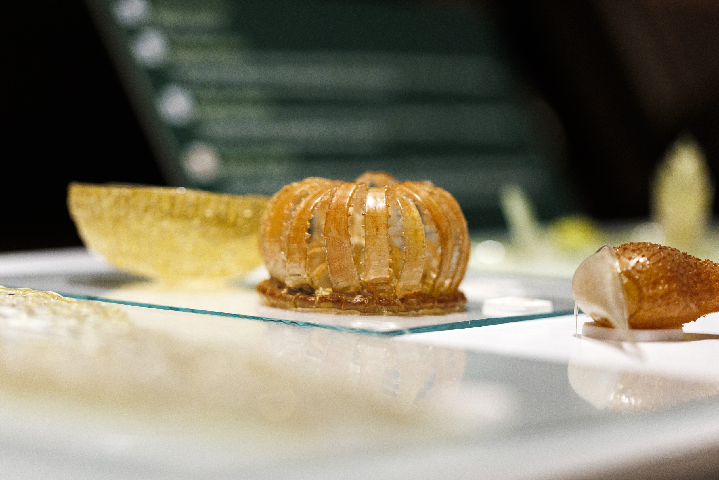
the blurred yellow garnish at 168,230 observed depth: 16.6in.
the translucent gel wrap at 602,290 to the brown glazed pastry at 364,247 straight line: 3.2in.
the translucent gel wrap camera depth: 12.9in.
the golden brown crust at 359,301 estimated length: 2.6in.
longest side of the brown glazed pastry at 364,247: 2.7in.
